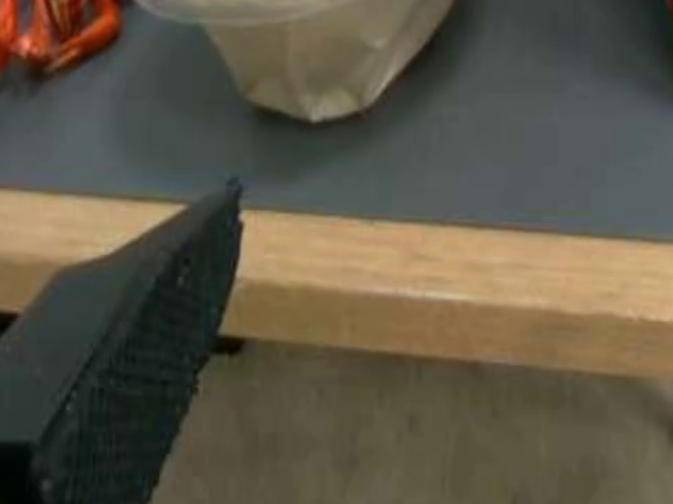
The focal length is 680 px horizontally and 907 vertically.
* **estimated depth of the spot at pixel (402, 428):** 115.6 centimetres
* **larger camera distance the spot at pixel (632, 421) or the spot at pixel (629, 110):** the spot at pixel (632, 421)
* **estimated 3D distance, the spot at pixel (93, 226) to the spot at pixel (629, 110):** 21.8 centimetres
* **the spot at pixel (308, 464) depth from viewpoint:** 113.8 centimetres
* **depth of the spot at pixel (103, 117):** 31.1 centimetres
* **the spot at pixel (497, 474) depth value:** 109.0 centimetres
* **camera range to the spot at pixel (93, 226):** 26.3 centimetres
